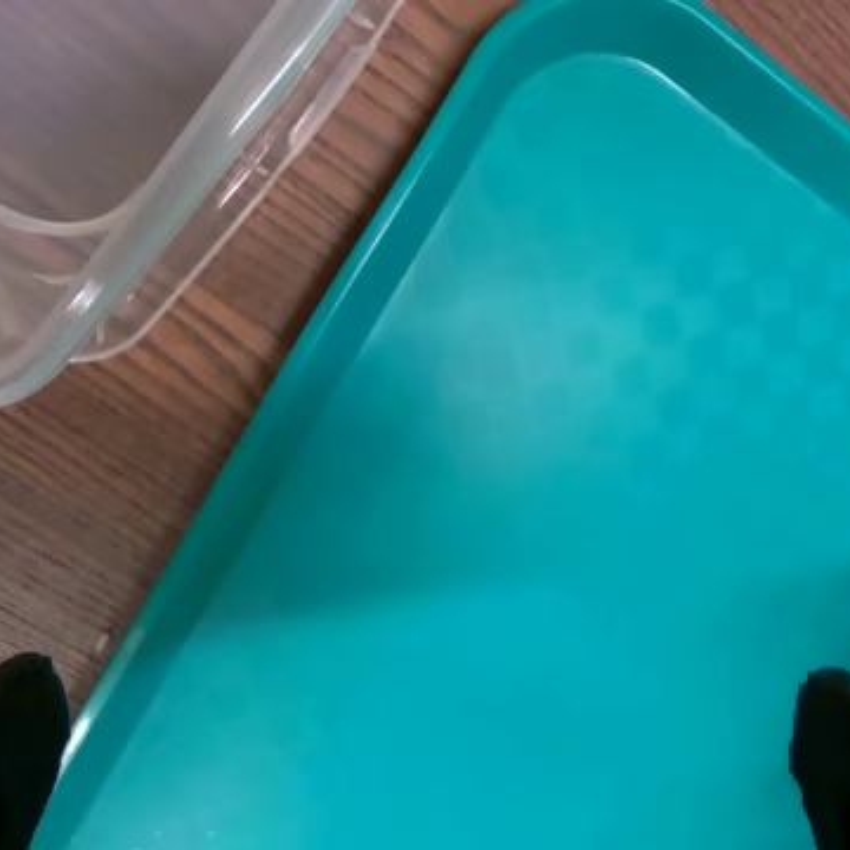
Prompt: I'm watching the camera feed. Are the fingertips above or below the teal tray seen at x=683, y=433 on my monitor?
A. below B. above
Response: A

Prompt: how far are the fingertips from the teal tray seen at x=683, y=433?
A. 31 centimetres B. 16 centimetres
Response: B

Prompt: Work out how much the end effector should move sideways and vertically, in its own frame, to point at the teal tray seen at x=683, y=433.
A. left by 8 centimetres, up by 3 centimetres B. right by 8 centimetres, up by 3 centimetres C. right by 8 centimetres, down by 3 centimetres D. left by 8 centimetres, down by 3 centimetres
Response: C

